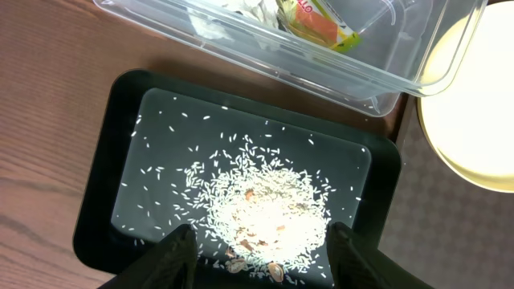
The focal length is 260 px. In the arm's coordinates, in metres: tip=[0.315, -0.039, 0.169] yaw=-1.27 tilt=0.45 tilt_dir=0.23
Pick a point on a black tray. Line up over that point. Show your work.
Black tray: at (359, 156)
Spot straight below the gripper: (252, 176)
Error right in the picture ≈ 0.110 m
Error up in the picture ≈ 0.021 m
Picture right, in the arm's axes = (cos(yaw), sin(yaw)) = (cos(-1.27), sin(-1.27)) = (0.296, -0.955)
Picture up, in the arm's axes = (-sin(yaw), cos(yaw)) = (0.955, 0.296)
Move = error right × picture right + error up × picture up = 0.110 × (0.296, -0.955) + 0.021 × (0.955, 0.296) = (0.053, -0.099) m
New position = tip + move = (0.315, -0.039) + (0.053, -0.099) = (0.368, -0.138) m
Distance to move = √(0.053² + (-0.099)²) = 0.112 m
Lined up to begin with (within 0.02 m)? 0.112 ≥ 0.02, so no
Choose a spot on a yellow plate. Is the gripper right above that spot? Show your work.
Yellow plate: at (467, 115)
Spot straight below the gripper: (252, 176)
Error right in the picture ≈ 0.223 m
Error up in the picture ≈ 0.065 m
Picture right, in the arm's axes = (cos(yaw), sin(yaw)) = (cos(-1.27), sin(-1.27)) = (0.296, -0.955)
Picture up, in the arm's axes = (-sin(yaw), cos(yaw)) = (0.955, 0.296)
Move = error right × picture right + error up × picture up = 0.223 × (0.296, -0.955) + 0.065 × (0.955, 0.296) = (0.128, -0.194) m
New position = tip + move = (0.315, -0.039) + (0.128, -0.194) = (0.443, -0.233) m
Distance to move = √(0.128² + (-0.194)²) = 0.232 m
Lined up (within 0.02 m)? 0.232 ≥ 0.02, so no
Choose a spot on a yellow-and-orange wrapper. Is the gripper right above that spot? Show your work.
Yellow-and-orange wrapper: at (309, 18)
Spot straight below the gripper: (252, 176)
Error right in the picture ≈ 0.054 m
Error up in the picture ≈ 0.156 m
Picture right, in the arm's axes = (cos(yaw), sin(yaw)) = (cos(-1.27), sin(-1.27)) = (0.296, -0.955)
Picture up, in the arm's axes = (-sin(yaw), cos(yaw)) = (0.955, 0.296)
Move = error right × picture right + error up × picture up = 0.054 × (0.296, -0.955) + 0.156 × (0.955, 0.296) = (0.165, -0.005) m
New position = tip + move = (0.315, -0.039) + (0.165, -0.005) = (0.480, -0.044) m
Distance to move = √(0.165² + (-0.005)²) = 0.165 m
Lined up (within 0.02 m)? 0.165 ≥ 0.02, so no
